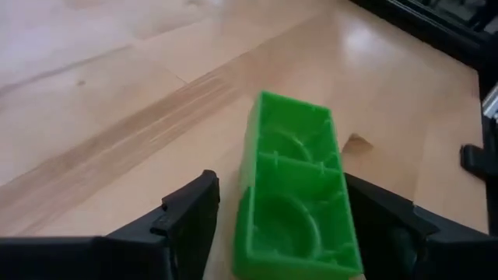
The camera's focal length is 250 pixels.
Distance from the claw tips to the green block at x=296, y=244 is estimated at 28 mm.
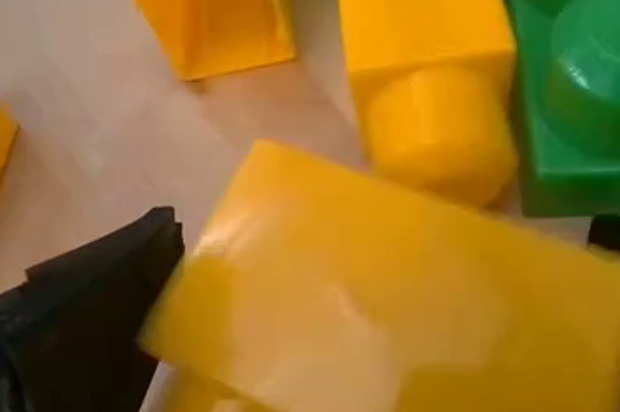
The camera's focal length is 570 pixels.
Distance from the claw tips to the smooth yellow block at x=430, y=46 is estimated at 39 mm.
